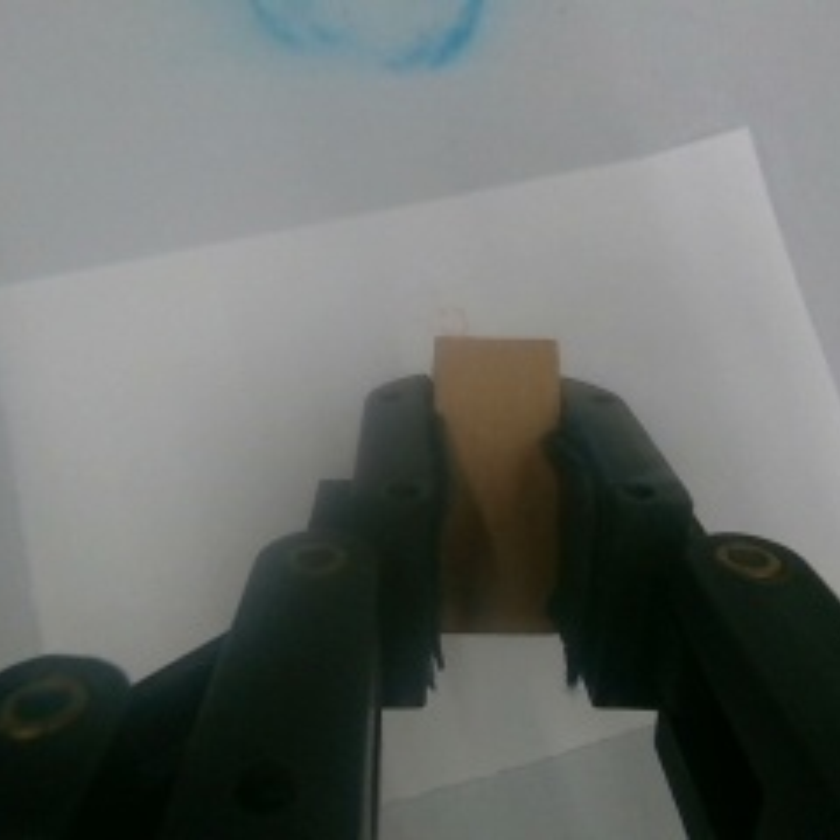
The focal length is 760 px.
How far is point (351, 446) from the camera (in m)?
0.136
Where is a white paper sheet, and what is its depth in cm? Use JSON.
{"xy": [194, 362], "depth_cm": 13.6}
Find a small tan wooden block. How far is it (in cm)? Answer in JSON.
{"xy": [495, 376], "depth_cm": 10.2}
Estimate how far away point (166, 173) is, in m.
0.141
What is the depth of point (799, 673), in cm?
5.7
